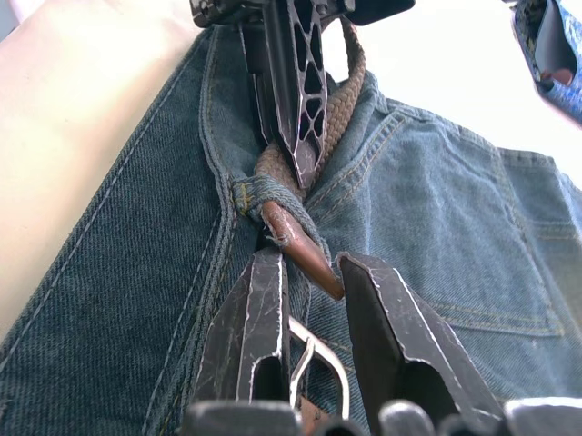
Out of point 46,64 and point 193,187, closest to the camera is point 193,187.
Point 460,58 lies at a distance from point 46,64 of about 40.3 centimetres.
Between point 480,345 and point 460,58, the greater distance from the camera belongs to point 460,58.
